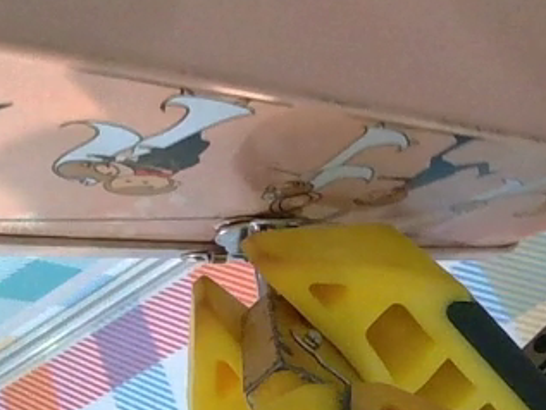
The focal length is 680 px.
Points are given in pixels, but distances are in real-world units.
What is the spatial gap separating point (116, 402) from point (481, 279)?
0.514 metres

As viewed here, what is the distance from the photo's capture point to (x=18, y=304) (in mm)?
908

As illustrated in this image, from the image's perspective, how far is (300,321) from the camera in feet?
0.375

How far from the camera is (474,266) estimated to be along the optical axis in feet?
2.612

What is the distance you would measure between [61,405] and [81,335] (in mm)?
101

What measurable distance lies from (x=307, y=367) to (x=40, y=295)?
2.842 ft

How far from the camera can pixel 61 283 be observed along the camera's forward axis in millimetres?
900

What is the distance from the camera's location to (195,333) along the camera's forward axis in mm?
118

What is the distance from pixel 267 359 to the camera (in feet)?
0.338

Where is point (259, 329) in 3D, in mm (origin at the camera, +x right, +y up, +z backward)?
(-2, -20, -111)

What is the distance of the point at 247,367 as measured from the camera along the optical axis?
0.108 meters

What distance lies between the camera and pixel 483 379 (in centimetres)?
11.5

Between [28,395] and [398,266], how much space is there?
1000 mm

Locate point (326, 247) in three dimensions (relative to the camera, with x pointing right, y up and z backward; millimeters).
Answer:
(10, -7, -120)

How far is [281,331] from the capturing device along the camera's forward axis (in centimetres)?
10.8

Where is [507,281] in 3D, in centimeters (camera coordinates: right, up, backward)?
(27.4, -9.0, -77.6)
